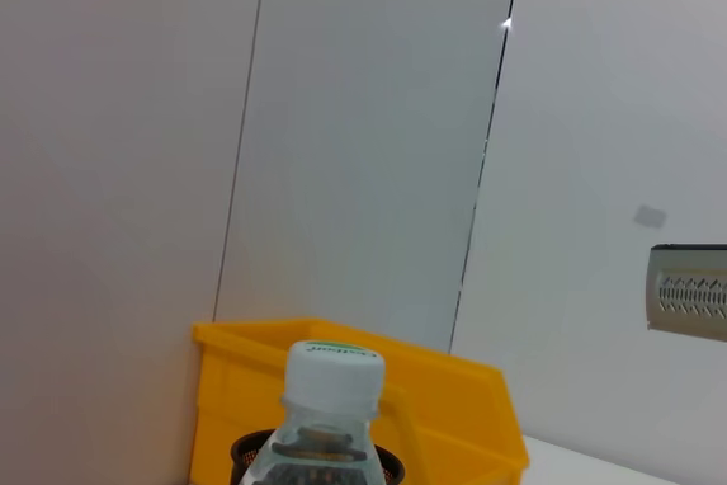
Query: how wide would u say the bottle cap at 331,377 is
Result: approx. 3.1cm
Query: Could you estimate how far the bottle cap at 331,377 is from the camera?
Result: approx. 23.3cm
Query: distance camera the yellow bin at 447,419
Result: approx. 59.3cm
